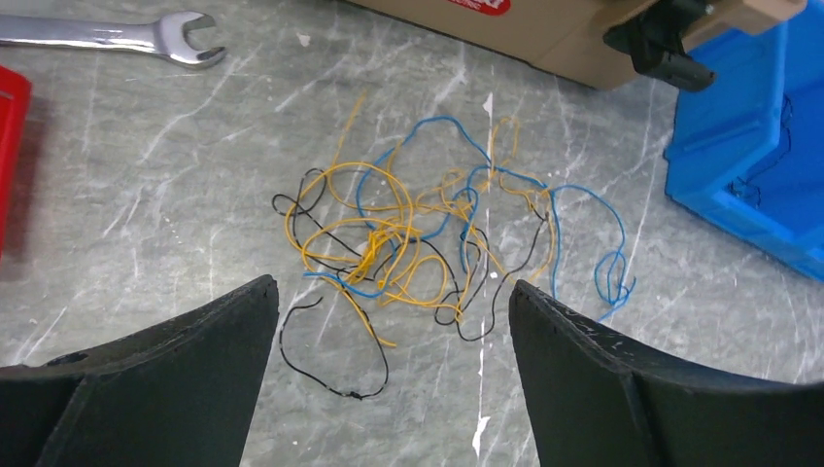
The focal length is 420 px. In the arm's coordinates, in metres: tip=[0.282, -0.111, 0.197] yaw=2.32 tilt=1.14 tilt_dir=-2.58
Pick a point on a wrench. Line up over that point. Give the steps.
Wrench: at (107, 35)
Spot straight below the gripper: (311, 307)
Gap right in the image ≈ -0.155 m
Gap up in the image ≈ 0.184 m
Image right, in the arm's axes = (cos(yaw), sin(yaw)) = (cos(2.32), sin(2.32)) = (-0.681, 0.732)
Image up, in the arm's axes = (-sin(yaw), cos(yaw)) = (-0.732, -0.681)
Move = gap right × image right + gap up × image up = -0.155 × (-0.681, 0.732) + 0.184 × (-0.732, -0.681) = (-0.029, -0.239) m
Goal = tip + move = (0.282, -0.111) + (-0.029, -0.239) = (0.253, -0.350) m
Distance to move = √((-0.029)² + (-0.239)²) = 0.241 m
Lined up before the move (within 0.02 m)? 0.241 ≥ 0.02, so no
